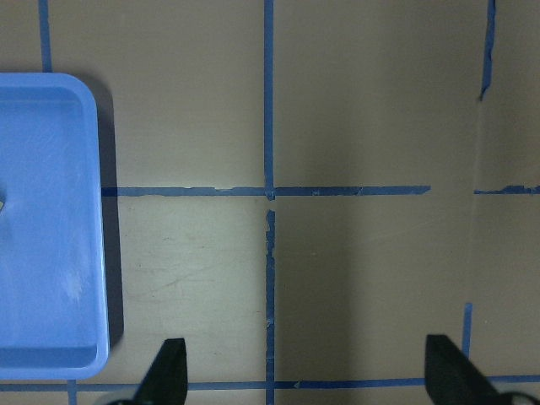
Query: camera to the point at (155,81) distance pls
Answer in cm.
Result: 42.5 centimeters.
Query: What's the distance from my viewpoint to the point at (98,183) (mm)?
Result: 412 millimeters.
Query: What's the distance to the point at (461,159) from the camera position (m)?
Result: 0.446 meters.
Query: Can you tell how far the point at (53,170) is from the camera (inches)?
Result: 17.1 inches.
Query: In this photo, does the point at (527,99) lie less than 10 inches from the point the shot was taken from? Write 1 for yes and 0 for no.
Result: 0
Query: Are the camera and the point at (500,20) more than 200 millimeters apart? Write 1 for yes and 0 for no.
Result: 1
